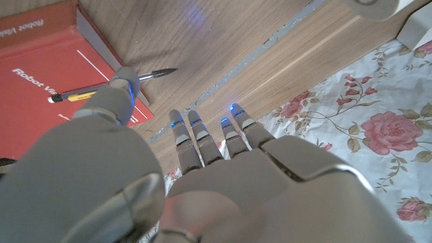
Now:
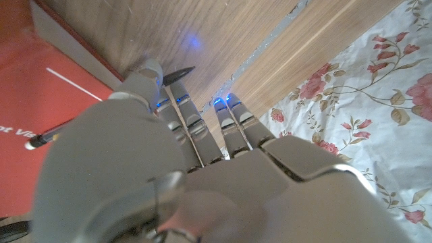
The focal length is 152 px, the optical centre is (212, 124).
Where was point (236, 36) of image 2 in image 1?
[218, 52]
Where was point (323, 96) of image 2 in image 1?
[299, 118]
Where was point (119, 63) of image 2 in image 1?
[124, 56]
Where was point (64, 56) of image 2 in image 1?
[89, 44]
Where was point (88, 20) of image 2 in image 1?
[108, 24]
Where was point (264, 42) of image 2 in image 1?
[243, 62]
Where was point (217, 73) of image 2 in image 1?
[203, 79]
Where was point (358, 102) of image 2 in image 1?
[324, 127]
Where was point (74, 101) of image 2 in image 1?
[88, 75]
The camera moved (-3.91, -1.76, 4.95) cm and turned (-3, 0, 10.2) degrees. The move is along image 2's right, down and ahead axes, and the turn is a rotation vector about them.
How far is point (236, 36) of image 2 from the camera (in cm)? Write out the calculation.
Match in image 1: (218, 52)
Lens distortion: small, but non-square pixels can throw off triangulation
Estimated depth: about 18.6 cm
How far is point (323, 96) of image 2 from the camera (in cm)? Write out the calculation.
Match in image 1: (299, 118)
Lens distortion: small
Without the rotation = (299, 118) rotated by (3, 0, -10.2) degrees = (296, 95)
Shift in x = 296 - 323 = -27 px
Pixels from centre = 296 - 212 = 84 px
Depth = (focal length * move right - pixels from centre * move ahead) / shift = (152 * (-3.91) - 84 * 4.95) / (-27) = (-594.32 - 415.8) / (-27) = -1010.12 / (-27) = 37.4 cm
